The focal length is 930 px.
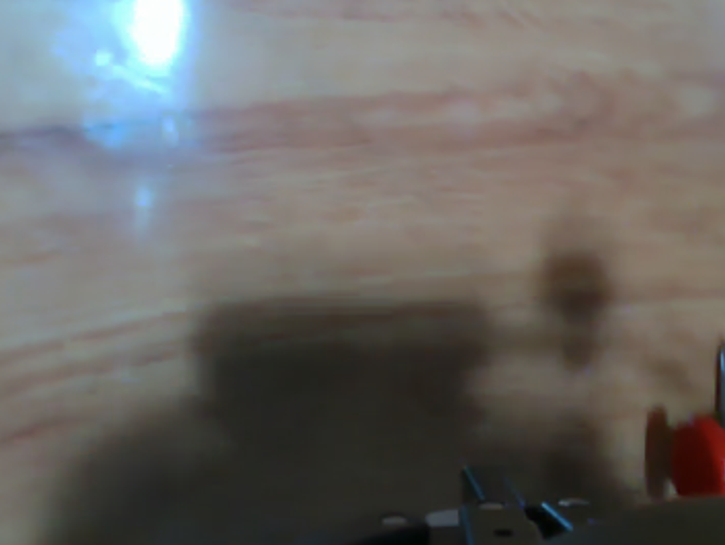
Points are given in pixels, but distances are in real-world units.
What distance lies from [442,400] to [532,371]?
0.113 feet

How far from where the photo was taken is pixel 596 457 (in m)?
0.34

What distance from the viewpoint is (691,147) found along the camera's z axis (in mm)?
332

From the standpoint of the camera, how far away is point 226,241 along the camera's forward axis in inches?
11.96

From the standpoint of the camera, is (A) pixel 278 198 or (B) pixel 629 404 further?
(B) pixel 629 404

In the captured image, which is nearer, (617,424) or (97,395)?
(97,395)

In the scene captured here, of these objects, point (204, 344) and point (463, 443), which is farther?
point (463, 443)

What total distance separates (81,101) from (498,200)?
0.463 ft

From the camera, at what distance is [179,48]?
293 millimetres

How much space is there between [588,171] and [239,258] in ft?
0.41

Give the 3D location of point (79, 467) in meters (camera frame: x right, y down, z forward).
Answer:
(-0.093, 0.064, 0.304)

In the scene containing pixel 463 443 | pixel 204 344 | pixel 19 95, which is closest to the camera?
pixel 19 95

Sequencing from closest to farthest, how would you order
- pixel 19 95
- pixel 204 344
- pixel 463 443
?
pixel 19 95, pixel 204 344, pixel 463 443

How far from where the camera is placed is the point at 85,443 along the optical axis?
0.994ft

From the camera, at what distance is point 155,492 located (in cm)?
31.0

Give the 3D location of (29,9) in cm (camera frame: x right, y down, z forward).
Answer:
(-10.2, -8.0, 28.3)

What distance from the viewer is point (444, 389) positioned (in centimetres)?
32.6

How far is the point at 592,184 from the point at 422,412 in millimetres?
99

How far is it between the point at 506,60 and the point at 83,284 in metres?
0.16

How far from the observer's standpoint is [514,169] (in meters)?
0.32

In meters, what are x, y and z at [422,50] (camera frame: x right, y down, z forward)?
(0.020, -0.073, 0.309)

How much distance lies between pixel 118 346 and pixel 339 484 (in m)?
0.09

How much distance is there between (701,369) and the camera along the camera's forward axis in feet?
1.13
